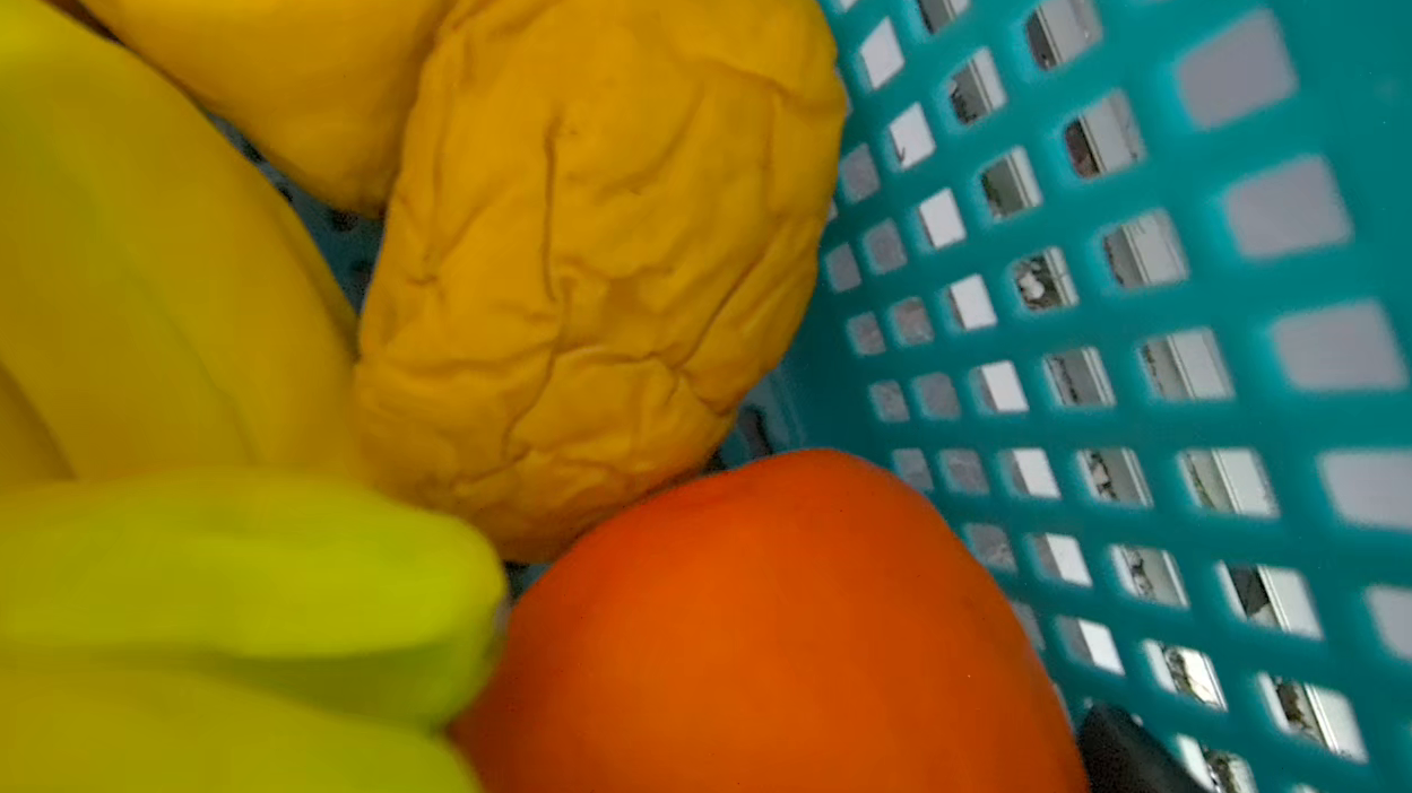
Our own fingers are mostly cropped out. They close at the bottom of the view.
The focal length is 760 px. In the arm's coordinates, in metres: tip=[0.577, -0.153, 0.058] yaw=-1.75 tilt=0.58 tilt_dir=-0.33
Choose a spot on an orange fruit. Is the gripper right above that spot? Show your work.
Orange fruit: at (771, 721)
Where the gripper would land: (742, 751)
Offset right in the image ≈ -0.001 m
Offset up in the image ≈ 0.014 m
Image right, in the arm's axes = (cos(yaw), sin(yaw)) = (cos(-1.75), sin(-1.75)) = (-0.178, -0.984)
Image up, in the arm's axes = (-sin(yaw), cos(yaw)) = (0.984, -0.178)
Move = offset right × image right + offset up × image up = -0.001 × (-0.178, -0.984) + 0.014 × (0.984, -0.178) = (0.014, -0.002) m
New position = tip + move = (0.577, -0.153) + (0.014, -0.002) = (0.591, -0.155) m
Distance to move = √(0.014² + (-0.002)²) = 0.014 m
Lined up (within 0.02 m)? 0.014 < 0.02, so yes
